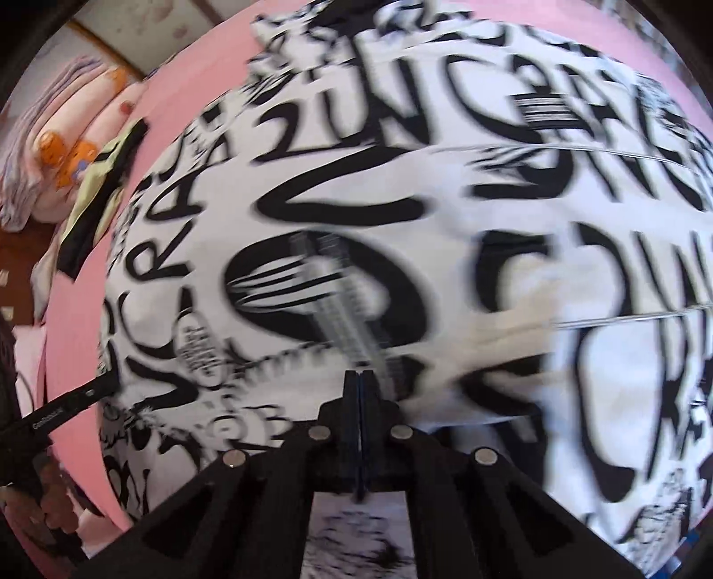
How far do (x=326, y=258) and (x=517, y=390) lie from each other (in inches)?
4.29

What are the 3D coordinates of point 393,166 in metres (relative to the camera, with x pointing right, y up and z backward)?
(0.020, 0.076, -0.136)

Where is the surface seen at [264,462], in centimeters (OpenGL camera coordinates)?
(-2.5, -4.4, -6.3)

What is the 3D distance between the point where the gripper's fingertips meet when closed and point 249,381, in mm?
61

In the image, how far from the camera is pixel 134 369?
6.86 inches

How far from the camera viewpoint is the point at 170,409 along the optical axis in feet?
0.518

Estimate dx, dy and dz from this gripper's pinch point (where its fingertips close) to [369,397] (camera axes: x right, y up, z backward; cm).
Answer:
(0.3, 0.3, 3.6)

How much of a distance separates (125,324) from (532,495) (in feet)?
0.970

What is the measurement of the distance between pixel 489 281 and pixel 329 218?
3.42 inches

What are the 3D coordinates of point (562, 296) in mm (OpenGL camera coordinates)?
(89, 4, -94)

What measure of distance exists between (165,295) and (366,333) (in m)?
0.158

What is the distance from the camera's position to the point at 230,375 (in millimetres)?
141

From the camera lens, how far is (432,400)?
0.110 metres

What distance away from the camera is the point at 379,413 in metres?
0.086

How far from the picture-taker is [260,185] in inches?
6.22

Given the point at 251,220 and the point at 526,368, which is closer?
the point at 526,368

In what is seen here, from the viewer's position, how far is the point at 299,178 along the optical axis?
15.0 cm

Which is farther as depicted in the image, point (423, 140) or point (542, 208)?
point (423, 140)

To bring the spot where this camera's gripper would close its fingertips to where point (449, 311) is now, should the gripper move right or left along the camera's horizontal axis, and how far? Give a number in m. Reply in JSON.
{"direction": "right", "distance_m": 0.038}

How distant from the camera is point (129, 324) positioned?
0.597 ft

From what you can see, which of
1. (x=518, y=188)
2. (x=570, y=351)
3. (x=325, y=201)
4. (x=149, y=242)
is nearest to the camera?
(x=570, y=351)

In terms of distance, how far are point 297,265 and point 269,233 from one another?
0.097 feet

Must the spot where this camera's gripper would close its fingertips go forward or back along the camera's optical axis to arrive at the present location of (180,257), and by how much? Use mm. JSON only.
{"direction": "forward", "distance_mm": 41}

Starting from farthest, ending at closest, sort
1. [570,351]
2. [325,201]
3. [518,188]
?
[325,201], [518,188], [570,351]

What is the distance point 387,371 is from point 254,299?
83mm

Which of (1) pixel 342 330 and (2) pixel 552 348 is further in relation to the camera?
(1) pixel 342 330

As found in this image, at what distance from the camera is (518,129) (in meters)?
0.118
